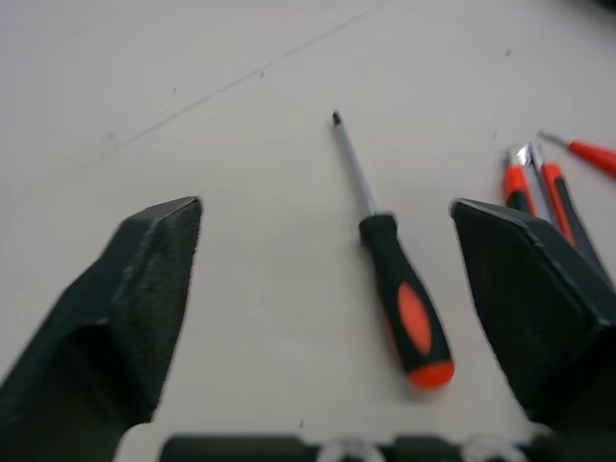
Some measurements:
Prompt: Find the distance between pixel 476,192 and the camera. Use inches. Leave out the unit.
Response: 9.4

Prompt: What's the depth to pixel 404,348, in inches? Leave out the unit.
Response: 7.2

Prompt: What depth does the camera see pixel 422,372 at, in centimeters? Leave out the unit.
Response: 17.4

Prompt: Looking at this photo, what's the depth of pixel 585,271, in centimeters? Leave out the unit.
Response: 6.1

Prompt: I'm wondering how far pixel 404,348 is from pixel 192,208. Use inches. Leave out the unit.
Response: 5.2

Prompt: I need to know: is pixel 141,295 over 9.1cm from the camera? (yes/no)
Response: no

